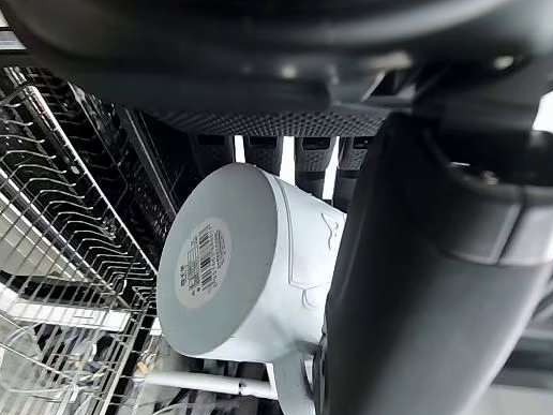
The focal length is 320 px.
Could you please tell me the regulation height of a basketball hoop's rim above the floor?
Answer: A regulation basketball rim is 10 feet (about 3.05 metres) above the floor.
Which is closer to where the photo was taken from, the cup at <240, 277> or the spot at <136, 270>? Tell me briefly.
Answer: The cup at <240, 277>, I think.
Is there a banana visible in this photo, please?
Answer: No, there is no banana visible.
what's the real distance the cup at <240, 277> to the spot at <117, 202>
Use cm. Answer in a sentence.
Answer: The distance is about 42.1 centimeters.
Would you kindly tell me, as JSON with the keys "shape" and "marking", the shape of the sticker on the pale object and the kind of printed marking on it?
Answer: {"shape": "round", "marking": "barcode"}
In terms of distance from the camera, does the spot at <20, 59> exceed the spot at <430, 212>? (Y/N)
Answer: Y.
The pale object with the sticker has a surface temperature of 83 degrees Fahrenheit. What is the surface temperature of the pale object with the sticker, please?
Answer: 83 degrees Fahrenheit
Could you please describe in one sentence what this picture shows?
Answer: A close-up view past dark gripper parts shows a pale mug-like object with a round sticker on its base, beside a metal wire rack or basket.
